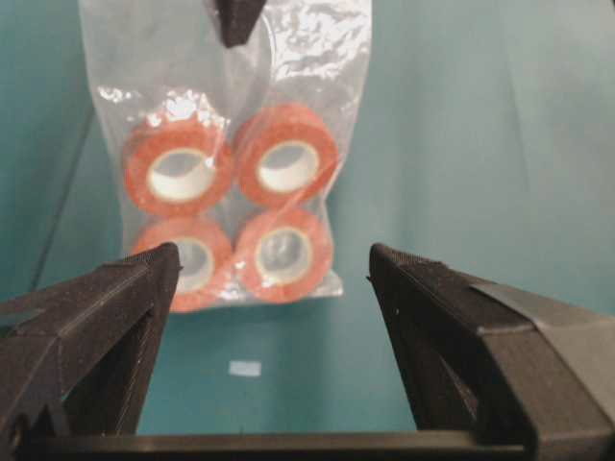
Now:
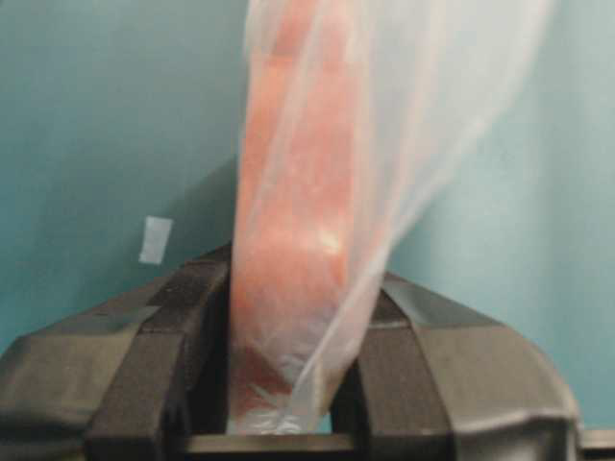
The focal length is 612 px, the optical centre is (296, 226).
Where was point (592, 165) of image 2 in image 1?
[423, 215]
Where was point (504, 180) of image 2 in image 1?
[374, 221]
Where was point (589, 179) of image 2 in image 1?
[420, 222]
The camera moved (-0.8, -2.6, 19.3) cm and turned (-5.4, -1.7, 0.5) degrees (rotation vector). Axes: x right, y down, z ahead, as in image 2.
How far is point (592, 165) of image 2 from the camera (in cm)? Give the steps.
In image 1: (423, 215)
Lens distortion: small
Without the rotation = (423, 215) rotated by (5.4, 1.7, -0.5) degrees = (443, 156)
Parallax in x = 443 - 592 = -149 px
Pixels from centre = 443 - 296 = 147 px
Depth = (focal length * move right - pixels from centre * move ahead) / parallax = (612 * (-0.8) - 147 * 19.3) / (-149) = (-489.6 - 2837.1) / (-149) = -3326.7 / (-149) = 22.3 cm
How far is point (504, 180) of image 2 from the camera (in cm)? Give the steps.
In image 1: (374, 221)
Lens distortion: small
Without the rotation = (374, 221) rotated by (5.4, 1.7, -0.5) degrees = (393, 162)
Parallax in x = 393 - 504 = -111 px
Pixels from centre = 393 - 296 = 97 px
Depth = (focal length * move right - pixels from centre * move ahead) / parallax = (612 * (-0.8) - 97 * 19.3) / (-111) = (-489.6 - 1872.1) / (-111) = -2361.7 / (-111) = 21.3 cm
